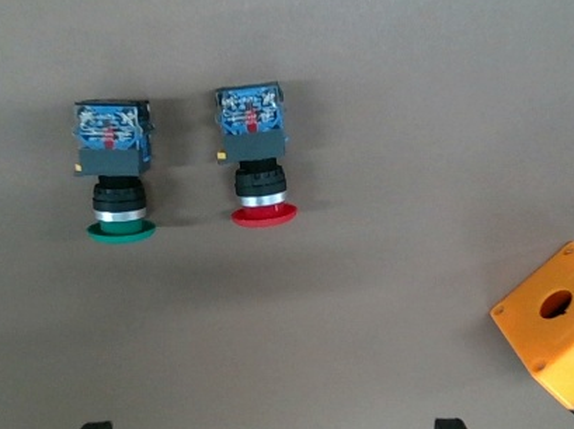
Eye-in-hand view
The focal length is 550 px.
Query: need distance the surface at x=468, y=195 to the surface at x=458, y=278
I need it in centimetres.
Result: Roughly 5.7 centimetres.
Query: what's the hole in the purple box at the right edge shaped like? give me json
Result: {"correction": "the box at the right edge is orange, not purple", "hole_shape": "round"}
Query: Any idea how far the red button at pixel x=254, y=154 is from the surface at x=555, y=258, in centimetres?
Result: About 20.4 centimetres, straight-line.
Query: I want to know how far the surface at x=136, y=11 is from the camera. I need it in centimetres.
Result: 30.1 centimetres or so.
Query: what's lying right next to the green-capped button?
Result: the red button
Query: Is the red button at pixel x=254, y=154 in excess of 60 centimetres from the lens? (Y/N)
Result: N
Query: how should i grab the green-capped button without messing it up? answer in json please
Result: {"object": "green-capped button", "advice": "grip it gently around the black collar or the sides of the body, and don't pull on the cap"}
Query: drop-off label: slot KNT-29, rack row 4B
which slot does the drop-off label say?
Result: slot KNT-29
